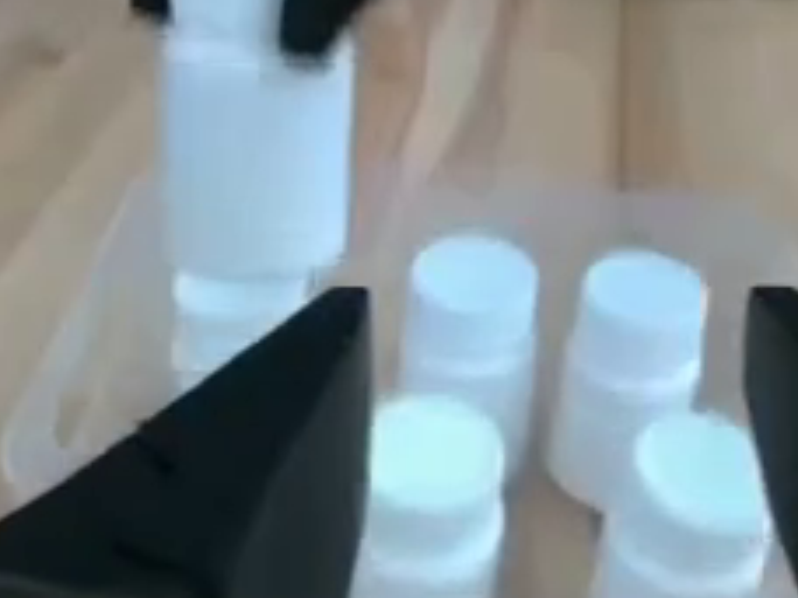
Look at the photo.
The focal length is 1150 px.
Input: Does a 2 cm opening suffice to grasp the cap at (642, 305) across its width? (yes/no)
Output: No
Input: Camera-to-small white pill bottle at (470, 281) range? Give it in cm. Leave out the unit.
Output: 31.7
